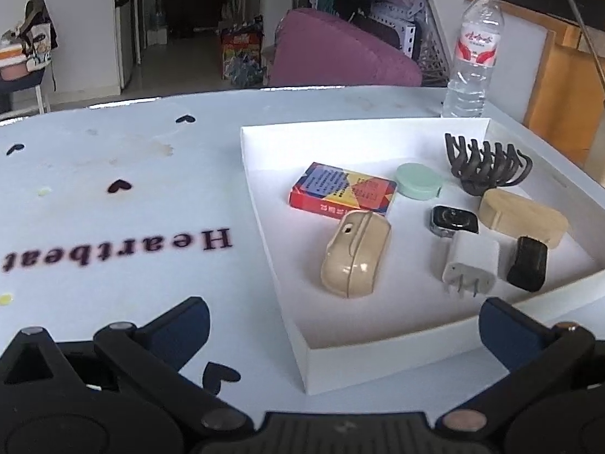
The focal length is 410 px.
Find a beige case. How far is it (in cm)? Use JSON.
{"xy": [357, 261], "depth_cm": 27.2}
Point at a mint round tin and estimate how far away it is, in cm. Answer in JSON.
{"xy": [419, 180], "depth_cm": 41.3}
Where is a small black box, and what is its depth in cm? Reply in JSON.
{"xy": [529, 264], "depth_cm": 31.1}
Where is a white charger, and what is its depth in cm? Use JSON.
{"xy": [471, 261], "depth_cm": 30.0}
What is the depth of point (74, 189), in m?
0.366
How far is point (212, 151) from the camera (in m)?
0.456
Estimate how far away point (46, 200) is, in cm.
34.4
